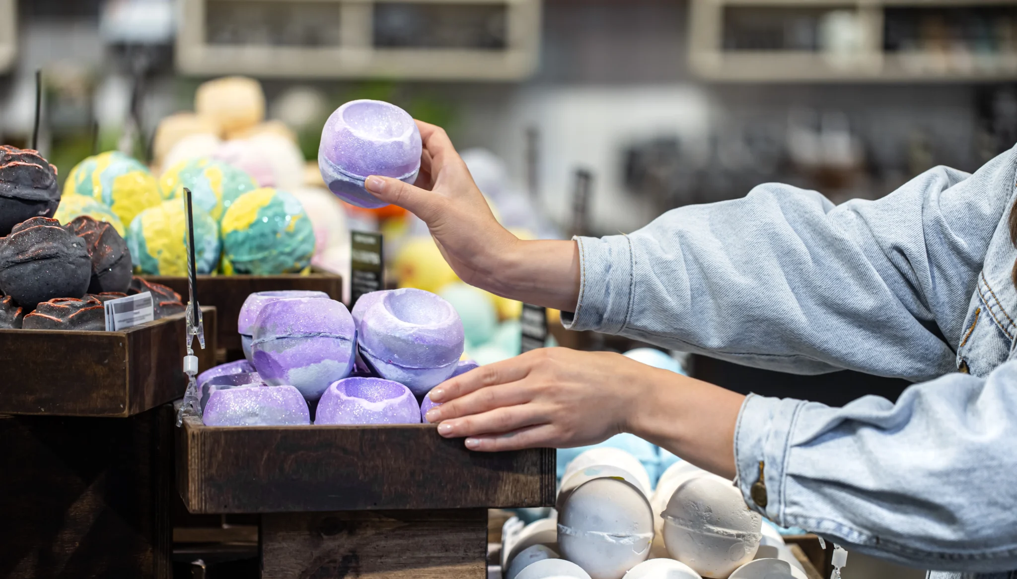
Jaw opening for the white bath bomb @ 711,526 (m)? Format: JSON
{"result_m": 0.069}
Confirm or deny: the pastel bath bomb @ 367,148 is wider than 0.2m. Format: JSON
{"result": false}
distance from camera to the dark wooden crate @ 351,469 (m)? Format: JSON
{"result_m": 0.939}
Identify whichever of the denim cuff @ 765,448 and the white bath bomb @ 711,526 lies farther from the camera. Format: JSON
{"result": "white bath bomb"}
